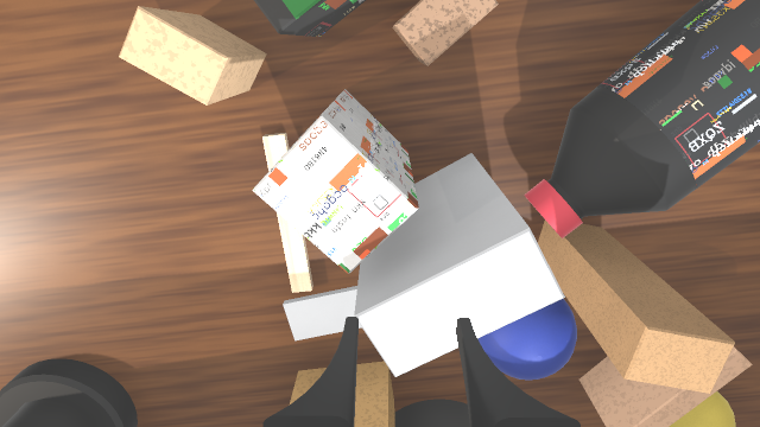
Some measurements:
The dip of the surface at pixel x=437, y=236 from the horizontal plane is 90°.
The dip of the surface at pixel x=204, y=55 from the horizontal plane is 1°.
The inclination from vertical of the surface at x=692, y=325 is 0°.
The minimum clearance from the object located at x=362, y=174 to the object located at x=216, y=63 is 4 cm.
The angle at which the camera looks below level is 71°.
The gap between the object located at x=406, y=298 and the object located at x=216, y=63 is 9 cm.
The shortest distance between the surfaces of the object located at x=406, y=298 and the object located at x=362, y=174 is 1 cm.
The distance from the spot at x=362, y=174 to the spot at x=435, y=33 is 8 cm.
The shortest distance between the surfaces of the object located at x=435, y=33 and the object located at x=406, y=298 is 6 cm.
